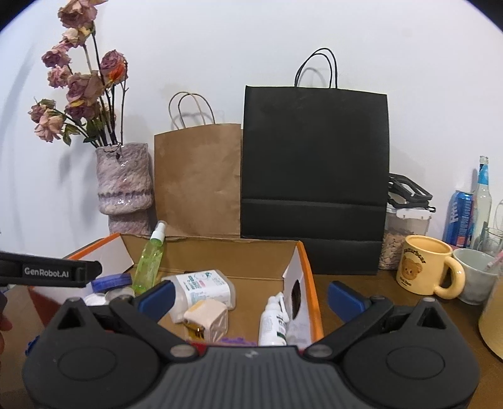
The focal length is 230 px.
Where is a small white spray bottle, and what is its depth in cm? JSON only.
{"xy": [273, 321], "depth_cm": 23.5}
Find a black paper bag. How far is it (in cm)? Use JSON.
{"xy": [314, 176], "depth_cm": 36.8}
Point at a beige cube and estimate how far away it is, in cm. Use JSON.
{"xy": [207, 319], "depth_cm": 21.8}
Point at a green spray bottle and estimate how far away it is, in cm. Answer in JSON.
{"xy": [150, 261], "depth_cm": 32.6}
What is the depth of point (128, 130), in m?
0.50
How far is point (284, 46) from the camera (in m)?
0.40
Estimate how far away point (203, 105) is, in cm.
46.6
